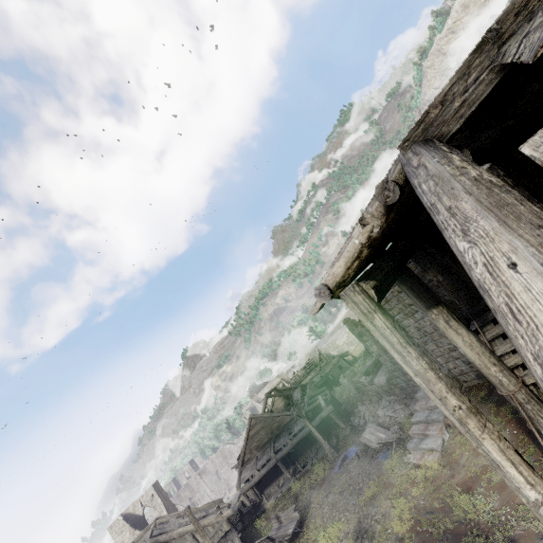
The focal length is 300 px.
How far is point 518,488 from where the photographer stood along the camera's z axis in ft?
13.6

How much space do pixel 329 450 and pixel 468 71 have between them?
2780 cm

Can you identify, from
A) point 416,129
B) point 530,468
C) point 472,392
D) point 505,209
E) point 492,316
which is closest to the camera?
point 505,209

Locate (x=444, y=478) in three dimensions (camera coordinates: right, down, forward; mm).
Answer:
(8242, 9797, 14468)

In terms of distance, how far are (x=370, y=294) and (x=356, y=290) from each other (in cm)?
24

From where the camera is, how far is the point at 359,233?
4499 mm

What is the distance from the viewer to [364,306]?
4.76m

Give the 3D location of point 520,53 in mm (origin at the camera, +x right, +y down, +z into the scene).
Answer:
(2215, -1935, 2749)

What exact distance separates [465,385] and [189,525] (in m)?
23.0

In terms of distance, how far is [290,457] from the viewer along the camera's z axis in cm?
2961

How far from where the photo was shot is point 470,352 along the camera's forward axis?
20.2 feet

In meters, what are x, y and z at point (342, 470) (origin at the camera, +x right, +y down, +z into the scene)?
(5.20, 14.49, 22.07)

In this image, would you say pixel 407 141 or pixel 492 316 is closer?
pixel 407 141

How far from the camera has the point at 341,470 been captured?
22.2m

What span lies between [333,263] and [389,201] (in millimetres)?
1366

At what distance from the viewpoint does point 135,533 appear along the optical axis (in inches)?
1454

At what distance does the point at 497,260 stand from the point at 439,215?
958 mm

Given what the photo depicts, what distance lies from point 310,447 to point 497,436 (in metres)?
29.4

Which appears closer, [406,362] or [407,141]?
[407,141]

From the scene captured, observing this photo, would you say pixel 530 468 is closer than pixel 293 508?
Yes

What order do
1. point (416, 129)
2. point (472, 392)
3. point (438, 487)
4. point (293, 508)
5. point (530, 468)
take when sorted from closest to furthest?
point (416, 129) < point (530, 468) < point (438, 487) < point (472, 392) < point (293, 508)

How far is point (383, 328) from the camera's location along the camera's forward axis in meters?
4.68

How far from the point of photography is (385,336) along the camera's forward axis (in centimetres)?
468
